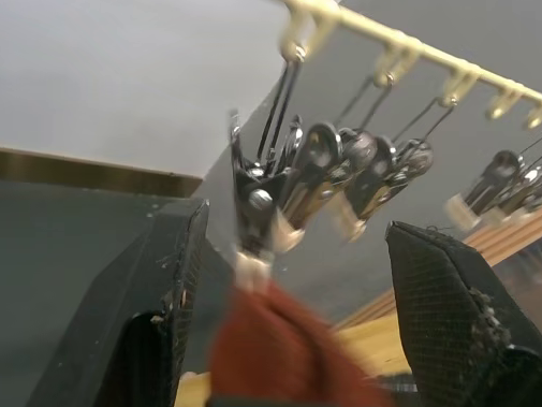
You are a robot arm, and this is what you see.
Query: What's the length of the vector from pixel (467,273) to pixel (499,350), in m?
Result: The distance is about 0.016 m.
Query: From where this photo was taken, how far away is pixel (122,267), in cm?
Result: Approximately 7.1 cm.
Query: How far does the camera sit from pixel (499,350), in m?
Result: Estimated at 0.062 m.
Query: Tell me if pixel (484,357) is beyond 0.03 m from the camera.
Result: Yes.
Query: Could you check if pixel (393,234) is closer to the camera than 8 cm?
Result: No.
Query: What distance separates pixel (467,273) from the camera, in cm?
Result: It's roughly 7.4 cm from the lens.
